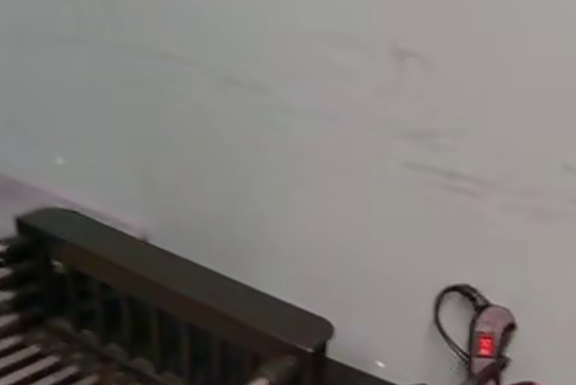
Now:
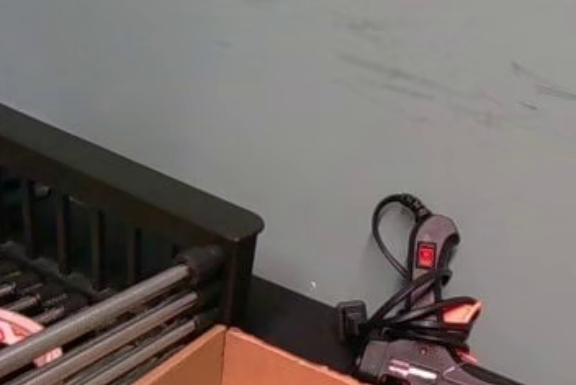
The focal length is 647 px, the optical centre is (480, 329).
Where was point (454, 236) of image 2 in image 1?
[511, 325]
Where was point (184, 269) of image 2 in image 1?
[265, 383]
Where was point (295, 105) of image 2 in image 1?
[359, 205]
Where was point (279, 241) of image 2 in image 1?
[347, 326]
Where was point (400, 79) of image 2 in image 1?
[455, 181]
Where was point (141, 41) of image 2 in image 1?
[221, 153]
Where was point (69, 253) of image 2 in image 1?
[163, 352]
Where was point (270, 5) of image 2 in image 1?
[335, 119]
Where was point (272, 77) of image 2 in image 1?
[338, 181]
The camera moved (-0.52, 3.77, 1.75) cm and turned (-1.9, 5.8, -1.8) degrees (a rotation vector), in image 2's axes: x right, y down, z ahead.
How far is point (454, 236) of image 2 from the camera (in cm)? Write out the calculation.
Same point in image 1: (511, 325)
Lens distortion: small
Without the rotation = (511, 325) rotated by (1.9, -5.8, 1.8) degrees = (446, 303)
Disparity in y = 303 - 236 = 67 px
Pixels from centre = 303 - 329 = -26 px
Depth = (focal length * move down - pixels from centre * move ahead) / disparity = (647 * 3.77 - (-26) * 1.75) / 67 = (2439.19 - (-45.5)) / 67 = 2484.69 / 67 = 37.1 cm
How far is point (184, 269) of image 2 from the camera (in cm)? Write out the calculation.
Same point in image 1: (265, 383)
Lens distortion: small
Without the rotation = (265, 383) rotated by (1.9, -5.8, 1.8) degrees = (189, 355)
Disparity in y = 355 - 269 = 86 px
Pixels from centre = 355 - 329 = 26 px
Depth = (focal length * move down - pixels from centre * move ahead) / disparity = (647 * 3.77 - 26 * 1.75) / 86 = (2439.19 - 45.5) / 86 = 2393.69 / 86 = 27.8 cm
